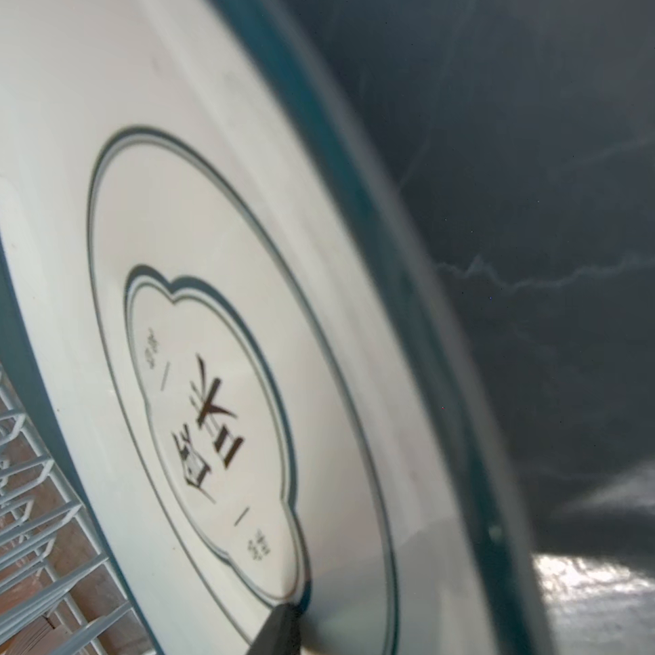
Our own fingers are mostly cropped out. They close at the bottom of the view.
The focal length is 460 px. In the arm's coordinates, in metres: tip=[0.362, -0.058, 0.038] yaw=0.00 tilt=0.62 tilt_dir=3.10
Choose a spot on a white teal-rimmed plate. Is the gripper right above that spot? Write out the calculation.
White teal-rimmed plate: at (213, 308)
Going straight down, the gripper lands at: (389, 625)
Gap right in the image: about -0.039 m
Gap up in the image: about 0.058 m
Image right, in the arm's axes = (cos(yaw), sin(yaw)) = (cos(0.00), sin(0.00)) = (1.000, 0.000)
Image up, in the arm's axes = (-sin(yaw), cos(yaw)) = (0.000, 1.000)
Move = gap right * image right + gap up * image up = -0.039 * (1.000, 0.000) + 0.058 * (0.000, 1.000) = (-0.039, 0.058) m
New position = tip + move = (0.362, -0.058) + (-0.039, 0.058) = (0.323, 0.000) m
Distance to move = sqrt((-0.039)^2 + 0.058^2) = 0.070 m
Lined up (within 0.02 m)? 0.070 >= 0.02, so no
